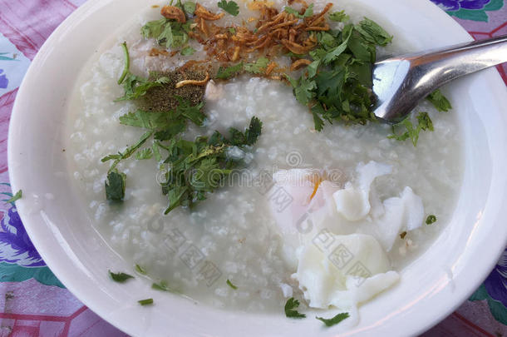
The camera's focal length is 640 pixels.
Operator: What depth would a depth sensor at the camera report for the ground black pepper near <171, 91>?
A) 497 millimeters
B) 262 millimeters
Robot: B)
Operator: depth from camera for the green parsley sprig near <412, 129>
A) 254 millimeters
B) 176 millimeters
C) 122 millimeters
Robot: A)
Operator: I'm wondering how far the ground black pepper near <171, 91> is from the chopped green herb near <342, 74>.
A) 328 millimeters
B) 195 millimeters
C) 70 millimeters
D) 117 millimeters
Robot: C)
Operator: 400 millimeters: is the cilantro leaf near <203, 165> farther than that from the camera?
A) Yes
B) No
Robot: B)
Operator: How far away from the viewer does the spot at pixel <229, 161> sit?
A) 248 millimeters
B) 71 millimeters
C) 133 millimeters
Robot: A)
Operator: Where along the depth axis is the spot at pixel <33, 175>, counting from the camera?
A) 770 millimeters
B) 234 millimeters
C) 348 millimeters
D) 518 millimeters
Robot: B)
